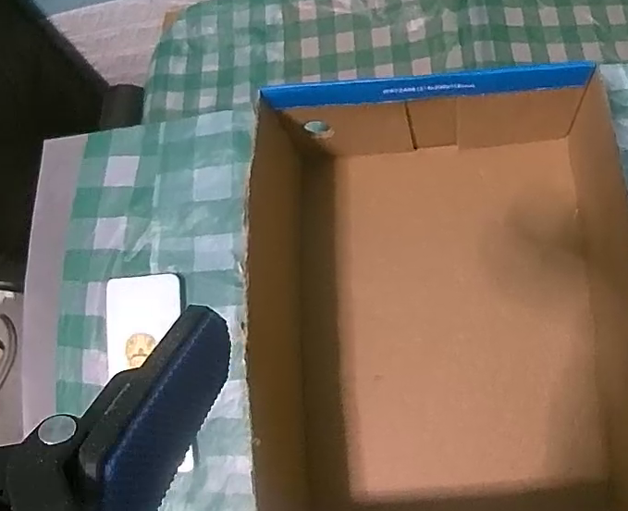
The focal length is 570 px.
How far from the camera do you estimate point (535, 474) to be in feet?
1.203

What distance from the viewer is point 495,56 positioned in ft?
2.577

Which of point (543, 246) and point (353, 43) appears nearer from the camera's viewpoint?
point (543, 246)

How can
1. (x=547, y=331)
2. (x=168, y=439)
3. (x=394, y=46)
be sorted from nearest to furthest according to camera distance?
(x=168, y=439)
(x=547, y=331)
(x=394, y=46)

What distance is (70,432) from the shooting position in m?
0.086

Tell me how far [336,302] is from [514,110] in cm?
19.4

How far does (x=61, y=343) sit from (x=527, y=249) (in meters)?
0.411

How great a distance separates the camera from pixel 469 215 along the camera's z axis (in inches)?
16.66

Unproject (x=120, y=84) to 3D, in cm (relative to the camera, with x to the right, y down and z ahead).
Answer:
(-46.4, -37.1, 123.0)

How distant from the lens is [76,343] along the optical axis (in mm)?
480

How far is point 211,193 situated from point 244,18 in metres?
0.566

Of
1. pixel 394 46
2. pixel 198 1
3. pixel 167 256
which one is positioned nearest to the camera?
pixel 167 256

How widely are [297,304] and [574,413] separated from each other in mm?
218

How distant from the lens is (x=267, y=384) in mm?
344

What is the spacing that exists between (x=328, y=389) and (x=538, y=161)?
241 millimetres

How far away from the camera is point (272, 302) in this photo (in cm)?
37.4

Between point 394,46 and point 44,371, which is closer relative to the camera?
point 44,371

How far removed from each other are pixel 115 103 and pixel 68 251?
80.2cm

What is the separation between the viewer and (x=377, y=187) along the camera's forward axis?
0.446 meters

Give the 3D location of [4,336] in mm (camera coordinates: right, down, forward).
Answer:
(-815, 240, 1318)

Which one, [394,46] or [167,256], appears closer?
[167,256]

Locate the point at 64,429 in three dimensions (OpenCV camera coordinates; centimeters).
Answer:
(-4.3, 3.0, 8.6)

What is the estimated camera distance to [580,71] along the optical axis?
0.318 m
